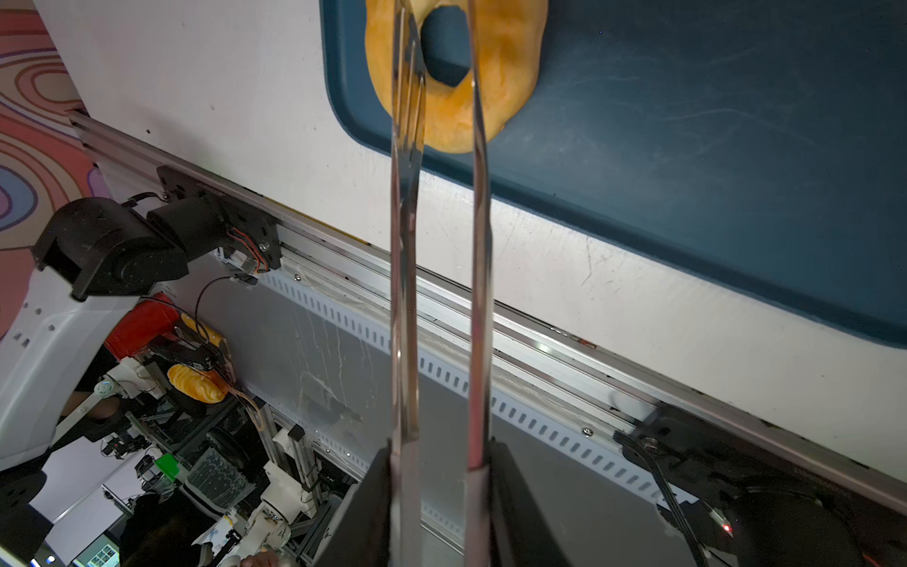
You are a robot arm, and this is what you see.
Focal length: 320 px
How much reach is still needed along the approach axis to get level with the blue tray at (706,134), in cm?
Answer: 10.9 cm
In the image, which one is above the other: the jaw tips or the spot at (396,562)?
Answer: the jaw tips
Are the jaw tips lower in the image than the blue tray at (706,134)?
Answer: yes
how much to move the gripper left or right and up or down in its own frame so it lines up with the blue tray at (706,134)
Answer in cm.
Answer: 13.1 cm to the right and 7.9 cm up
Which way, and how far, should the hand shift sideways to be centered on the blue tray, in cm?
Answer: 13.1 cm to the right
